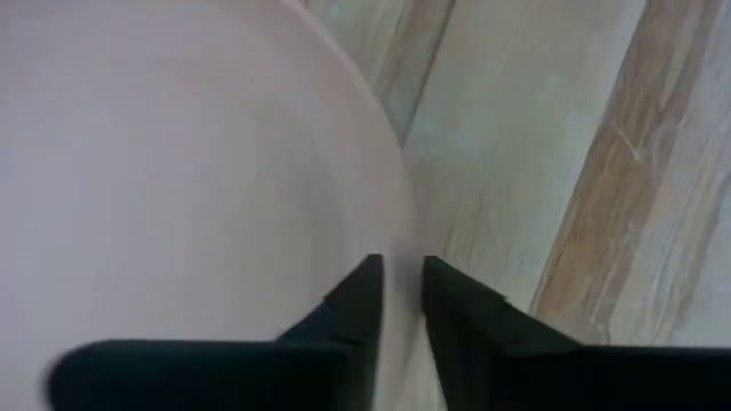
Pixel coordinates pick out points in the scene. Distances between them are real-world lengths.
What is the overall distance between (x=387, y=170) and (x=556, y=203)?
6.9 centimetres

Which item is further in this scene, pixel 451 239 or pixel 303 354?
pixel 451 239

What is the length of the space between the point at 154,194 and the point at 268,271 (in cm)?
5.3

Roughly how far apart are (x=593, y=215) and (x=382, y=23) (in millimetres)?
112

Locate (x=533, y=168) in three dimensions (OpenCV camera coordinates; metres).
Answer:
(0.065, -0.016, 0.145)

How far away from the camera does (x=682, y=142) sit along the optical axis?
0.480ft

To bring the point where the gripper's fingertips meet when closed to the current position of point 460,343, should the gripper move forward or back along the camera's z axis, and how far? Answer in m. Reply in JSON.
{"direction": "back", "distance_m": 0.037}

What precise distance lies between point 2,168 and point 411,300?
163 mm

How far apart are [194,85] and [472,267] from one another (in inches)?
5.02

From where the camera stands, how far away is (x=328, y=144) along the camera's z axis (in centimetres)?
14.0

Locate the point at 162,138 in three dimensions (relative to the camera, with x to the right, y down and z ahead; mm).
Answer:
(-78, -27, 139)

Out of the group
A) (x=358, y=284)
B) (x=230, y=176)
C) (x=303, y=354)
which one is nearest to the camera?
(x=303, y=354)

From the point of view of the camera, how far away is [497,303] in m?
0.073

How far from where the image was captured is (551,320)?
0.488ft

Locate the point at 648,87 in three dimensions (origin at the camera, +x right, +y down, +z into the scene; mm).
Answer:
(110, -48, 145)

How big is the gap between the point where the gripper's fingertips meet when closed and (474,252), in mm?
48

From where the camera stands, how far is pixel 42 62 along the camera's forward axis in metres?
0.135

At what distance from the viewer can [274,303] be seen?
0.142 meters

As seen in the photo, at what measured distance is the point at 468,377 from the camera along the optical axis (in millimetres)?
69

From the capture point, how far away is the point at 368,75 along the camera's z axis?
0.141 m

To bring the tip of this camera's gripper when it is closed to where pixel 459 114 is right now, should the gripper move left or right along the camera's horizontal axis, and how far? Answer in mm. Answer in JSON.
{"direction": "right", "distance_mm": 25}

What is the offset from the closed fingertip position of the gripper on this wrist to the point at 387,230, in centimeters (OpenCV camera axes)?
(-0.3, -1.1, 3.4)

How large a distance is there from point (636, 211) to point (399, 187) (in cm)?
9.7

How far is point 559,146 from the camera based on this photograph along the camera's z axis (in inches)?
5.70

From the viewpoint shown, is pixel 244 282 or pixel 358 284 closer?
pixel 358 284

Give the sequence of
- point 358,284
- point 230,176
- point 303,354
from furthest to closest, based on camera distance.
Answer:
1. point 230,176
2. point 358,284
3. point 303,354

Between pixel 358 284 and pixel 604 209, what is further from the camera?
pixel 604 209
